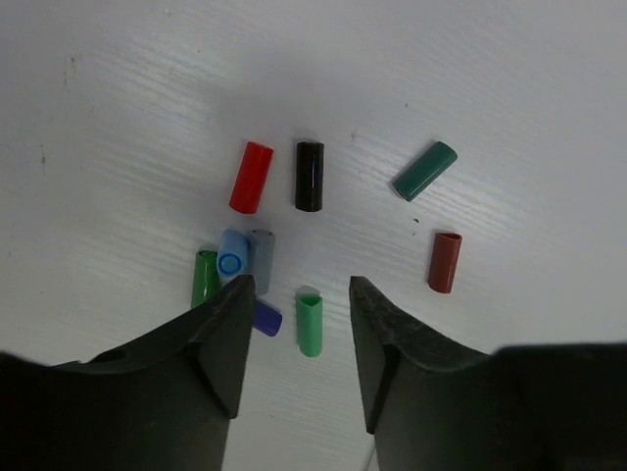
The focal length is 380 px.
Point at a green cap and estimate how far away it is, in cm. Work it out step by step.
Position in the image: (308, 303)
Endpoints: (310, 294), (310, 356)
Size in the image = 356 - 294 = 62 px
Physical size: about 3.2 cm
Depth = focal length * physical size / size in the image = 380 * 3.2 / 62 = 19.6 cm
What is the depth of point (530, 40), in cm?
17.4
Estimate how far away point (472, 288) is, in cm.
21.0
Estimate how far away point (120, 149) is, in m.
0.16
